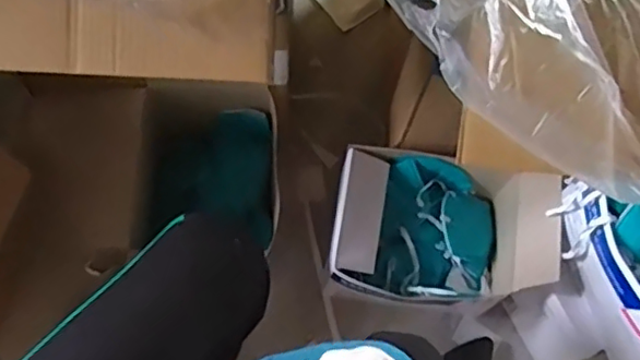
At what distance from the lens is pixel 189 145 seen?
3.422ft

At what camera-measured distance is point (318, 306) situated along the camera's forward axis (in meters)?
1.01

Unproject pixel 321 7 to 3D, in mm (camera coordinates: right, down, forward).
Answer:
(3, -351, 1293)

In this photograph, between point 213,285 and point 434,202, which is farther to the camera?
point 434,202

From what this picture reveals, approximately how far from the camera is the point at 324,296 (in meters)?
1.05

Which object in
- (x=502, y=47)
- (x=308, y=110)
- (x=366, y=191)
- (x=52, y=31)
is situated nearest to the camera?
(x=502, y=47)

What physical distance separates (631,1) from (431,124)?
37.1cm

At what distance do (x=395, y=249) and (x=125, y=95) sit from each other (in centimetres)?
48.9

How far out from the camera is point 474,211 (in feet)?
3.42

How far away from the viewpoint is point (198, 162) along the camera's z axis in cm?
104.8

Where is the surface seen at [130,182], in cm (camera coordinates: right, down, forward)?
(-31.0, 0.4, 104.5)

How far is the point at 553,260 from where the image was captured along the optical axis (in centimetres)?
86.1

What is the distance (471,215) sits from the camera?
1038mm

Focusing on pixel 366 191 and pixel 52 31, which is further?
pixel 366 191

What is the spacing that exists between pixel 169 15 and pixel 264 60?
0.10 meters

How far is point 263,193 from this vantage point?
104.1cm

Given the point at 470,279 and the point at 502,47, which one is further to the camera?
the point at 470,279

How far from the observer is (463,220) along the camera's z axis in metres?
1.03

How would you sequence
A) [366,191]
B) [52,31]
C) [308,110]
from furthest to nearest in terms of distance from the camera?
1. [308,110]
2. [366,191]
3. [52,31]

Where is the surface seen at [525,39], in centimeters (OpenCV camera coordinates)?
(18.0, -12.3, 55.9)

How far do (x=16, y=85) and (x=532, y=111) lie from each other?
0.77 m

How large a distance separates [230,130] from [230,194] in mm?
106

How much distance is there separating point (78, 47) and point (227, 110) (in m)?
0.41
